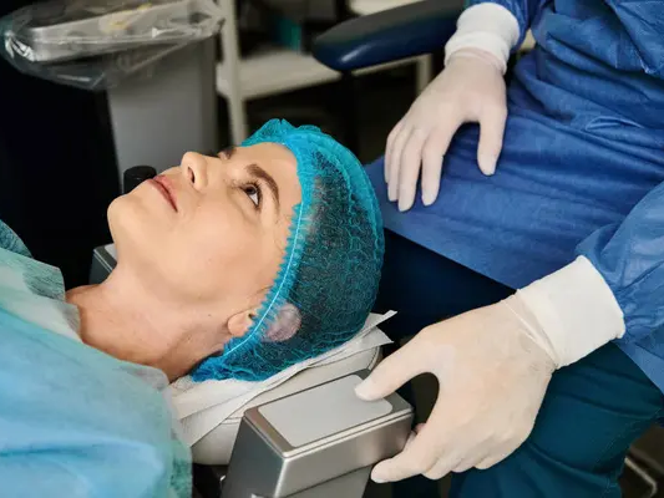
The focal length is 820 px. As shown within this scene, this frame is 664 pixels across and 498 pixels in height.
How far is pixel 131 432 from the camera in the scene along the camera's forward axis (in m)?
0.76

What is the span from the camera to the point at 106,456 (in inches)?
29.5

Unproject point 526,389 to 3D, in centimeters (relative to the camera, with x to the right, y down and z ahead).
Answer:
(21, 15, 91)

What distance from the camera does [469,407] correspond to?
881mm

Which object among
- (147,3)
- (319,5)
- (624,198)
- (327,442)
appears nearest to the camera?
(327,442)

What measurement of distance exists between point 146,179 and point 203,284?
0.76ft

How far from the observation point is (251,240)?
38.7 inches

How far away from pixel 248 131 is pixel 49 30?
4.56ft

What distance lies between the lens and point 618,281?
93cm

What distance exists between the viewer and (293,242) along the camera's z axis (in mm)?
984

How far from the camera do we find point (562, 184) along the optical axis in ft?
3.85

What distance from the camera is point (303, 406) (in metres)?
0.82

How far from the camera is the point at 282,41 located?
2.78 meters

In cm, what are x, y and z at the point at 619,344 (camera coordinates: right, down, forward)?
(35, 12, 99)

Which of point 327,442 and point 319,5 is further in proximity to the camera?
point 319,5

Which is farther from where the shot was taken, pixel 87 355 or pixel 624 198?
pixel 624 198

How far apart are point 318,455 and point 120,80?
998 millimetres

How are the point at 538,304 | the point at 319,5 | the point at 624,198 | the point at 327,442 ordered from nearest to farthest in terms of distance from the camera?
the point at 327,442 < the point at 538,304 < the point at 624,198 < the point at 319,5

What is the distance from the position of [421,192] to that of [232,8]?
130cm

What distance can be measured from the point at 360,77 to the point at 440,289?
2.15 m

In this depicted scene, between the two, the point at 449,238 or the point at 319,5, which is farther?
the point at 319,5

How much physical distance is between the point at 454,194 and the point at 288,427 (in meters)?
0.56

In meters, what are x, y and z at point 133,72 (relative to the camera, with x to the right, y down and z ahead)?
(-0.37, -0.33, 1.55)
